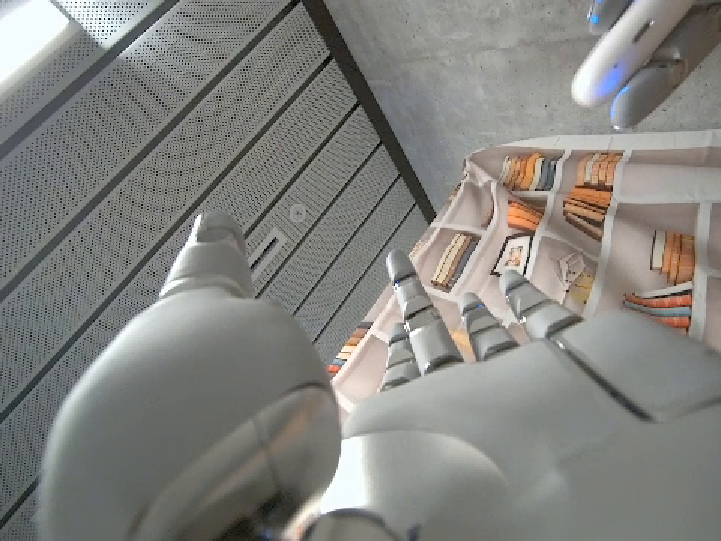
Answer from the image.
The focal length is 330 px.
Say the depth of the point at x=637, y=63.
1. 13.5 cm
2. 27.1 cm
1
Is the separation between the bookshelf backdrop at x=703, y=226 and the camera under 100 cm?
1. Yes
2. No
1
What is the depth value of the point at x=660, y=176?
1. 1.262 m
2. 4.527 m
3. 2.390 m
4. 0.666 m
4
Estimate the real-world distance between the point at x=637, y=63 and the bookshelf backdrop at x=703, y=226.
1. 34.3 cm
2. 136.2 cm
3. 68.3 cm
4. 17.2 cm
3
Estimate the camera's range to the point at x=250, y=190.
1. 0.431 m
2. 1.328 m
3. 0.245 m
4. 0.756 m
2
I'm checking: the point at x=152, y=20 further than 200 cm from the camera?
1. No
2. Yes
1
